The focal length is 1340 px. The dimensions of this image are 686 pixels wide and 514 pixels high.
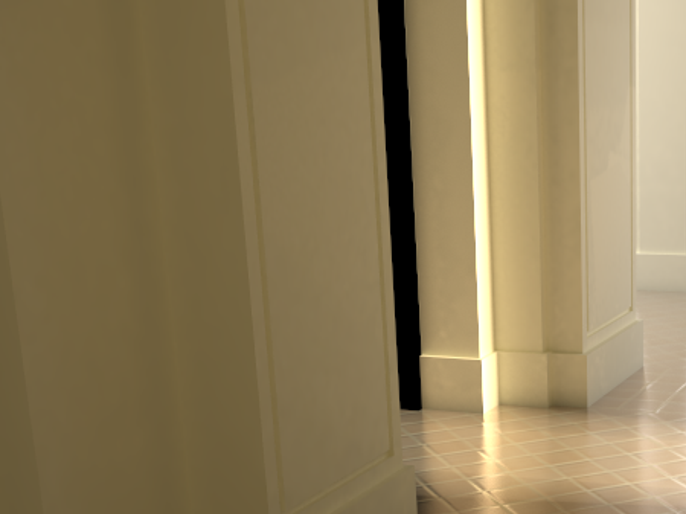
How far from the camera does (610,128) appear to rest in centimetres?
1068

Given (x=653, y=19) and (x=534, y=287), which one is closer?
(x=534, y=287)

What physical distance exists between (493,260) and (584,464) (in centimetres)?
217

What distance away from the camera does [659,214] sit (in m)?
15.1

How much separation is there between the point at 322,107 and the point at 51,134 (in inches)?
59.0

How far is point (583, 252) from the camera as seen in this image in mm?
10211

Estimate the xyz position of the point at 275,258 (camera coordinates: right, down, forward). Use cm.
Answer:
(-31, 1, 643)

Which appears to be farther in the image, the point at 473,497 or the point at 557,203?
the point at 557,203

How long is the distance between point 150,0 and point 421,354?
487 centimetres

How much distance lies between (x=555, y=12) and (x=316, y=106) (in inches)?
151

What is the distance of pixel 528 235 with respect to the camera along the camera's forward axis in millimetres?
10268

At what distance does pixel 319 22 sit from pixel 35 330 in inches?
83.5

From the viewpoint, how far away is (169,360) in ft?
21.3

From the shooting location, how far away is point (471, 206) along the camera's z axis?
33.3 feet

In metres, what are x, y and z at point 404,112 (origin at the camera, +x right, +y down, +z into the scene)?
(0.47, -1.06, 10.20)

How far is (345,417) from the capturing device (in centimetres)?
704

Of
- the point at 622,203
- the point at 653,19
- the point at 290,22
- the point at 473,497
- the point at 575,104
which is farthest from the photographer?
the point at 653,19

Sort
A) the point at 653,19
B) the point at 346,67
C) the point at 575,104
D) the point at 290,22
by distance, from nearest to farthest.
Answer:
the point at 290,22 < the point at 346,67 < the point at 575,104 < the point at 653,19

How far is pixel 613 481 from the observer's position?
27.7 feet

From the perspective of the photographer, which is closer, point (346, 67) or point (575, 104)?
point (346, 67)

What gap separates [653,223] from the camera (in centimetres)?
1519

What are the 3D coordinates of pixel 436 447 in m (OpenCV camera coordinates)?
(0.66, 1.35, 9.46)

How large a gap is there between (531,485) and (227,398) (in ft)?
9.19
